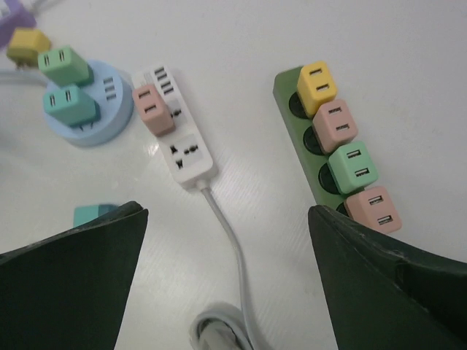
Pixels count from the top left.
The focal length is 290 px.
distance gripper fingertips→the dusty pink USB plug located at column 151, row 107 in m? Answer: 0.180
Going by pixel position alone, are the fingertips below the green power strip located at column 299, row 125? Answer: yes
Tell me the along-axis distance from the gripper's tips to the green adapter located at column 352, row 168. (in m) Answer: 0.083
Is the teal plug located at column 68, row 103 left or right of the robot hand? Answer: left
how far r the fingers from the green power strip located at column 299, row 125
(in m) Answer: 0.194
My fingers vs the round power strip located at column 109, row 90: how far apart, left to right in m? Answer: left: 0.147
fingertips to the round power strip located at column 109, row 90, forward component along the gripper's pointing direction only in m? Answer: 0.219
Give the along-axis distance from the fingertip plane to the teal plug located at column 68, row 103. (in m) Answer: 0.164
